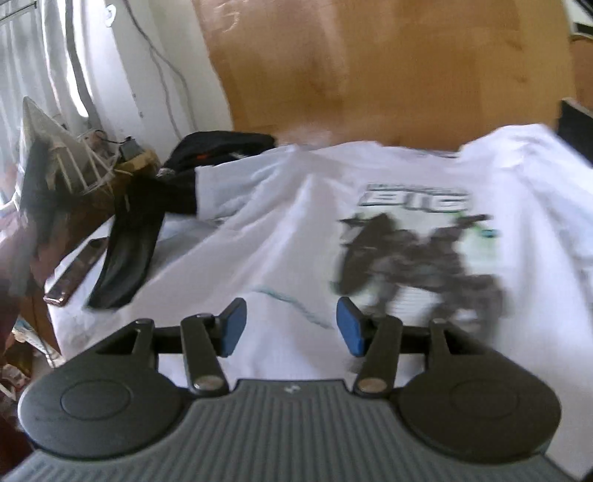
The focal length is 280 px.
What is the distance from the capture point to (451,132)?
0.307 metres

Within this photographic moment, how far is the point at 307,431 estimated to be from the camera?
43mm

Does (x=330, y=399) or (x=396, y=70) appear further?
(x=396, y=70)

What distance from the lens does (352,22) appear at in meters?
0.275

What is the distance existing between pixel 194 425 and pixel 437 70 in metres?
0.397

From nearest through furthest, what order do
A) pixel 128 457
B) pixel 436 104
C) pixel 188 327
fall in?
pixel 128 457, pixel 188 327, pixel 436 104

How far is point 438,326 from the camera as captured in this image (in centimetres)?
8.6

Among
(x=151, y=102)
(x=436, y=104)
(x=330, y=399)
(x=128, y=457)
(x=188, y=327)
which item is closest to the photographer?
(x=128, y=457)

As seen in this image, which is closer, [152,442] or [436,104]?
[152,442]

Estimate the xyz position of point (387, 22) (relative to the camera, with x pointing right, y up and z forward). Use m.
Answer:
(0.117, 0.297, 0.253)

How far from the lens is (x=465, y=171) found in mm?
246

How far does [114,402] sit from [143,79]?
2.933 feet

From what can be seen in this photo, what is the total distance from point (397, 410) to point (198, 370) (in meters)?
0.048

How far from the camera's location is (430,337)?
0.080m

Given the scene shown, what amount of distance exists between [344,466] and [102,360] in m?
0.063

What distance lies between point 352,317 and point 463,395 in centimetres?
6.0

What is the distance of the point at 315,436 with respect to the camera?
0.042 metres

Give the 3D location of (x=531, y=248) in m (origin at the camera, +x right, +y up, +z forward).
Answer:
(0.147, 0.001, 0.128)

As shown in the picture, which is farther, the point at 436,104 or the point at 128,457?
the point at 436,104

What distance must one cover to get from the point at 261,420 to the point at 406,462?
0.028 metres

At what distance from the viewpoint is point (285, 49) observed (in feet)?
1.148

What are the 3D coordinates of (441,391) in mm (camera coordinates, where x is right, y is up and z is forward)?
(32, -31, 50)

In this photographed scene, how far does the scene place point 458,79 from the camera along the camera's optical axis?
0.255 m
